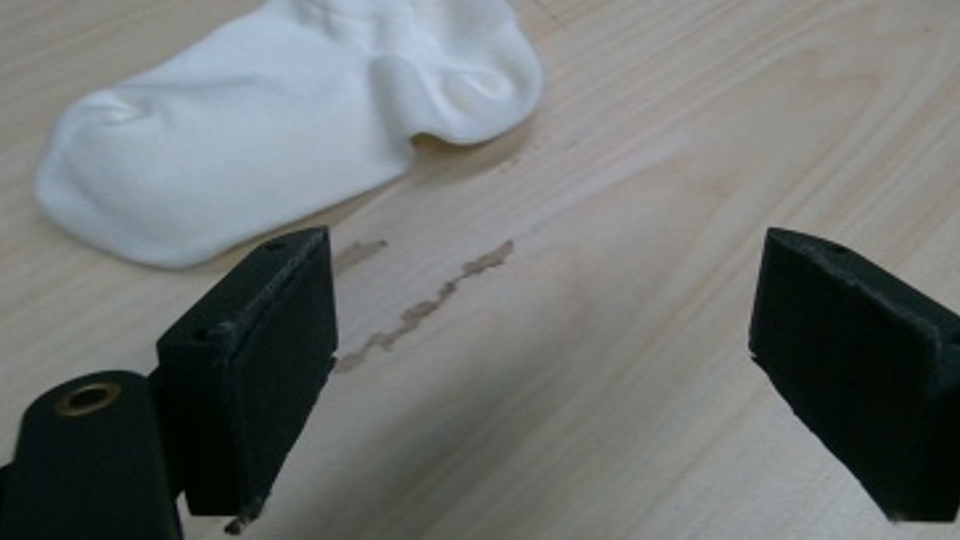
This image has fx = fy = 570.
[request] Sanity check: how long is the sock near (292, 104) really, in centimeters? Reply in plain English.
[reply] Along its longest axis, the sock near (292, 104) measures 14.5 cm.
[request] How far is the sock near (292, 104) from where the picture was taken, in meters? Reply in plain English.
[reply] The sock near (292, 104) appears at a camera distance of 0.167 m.
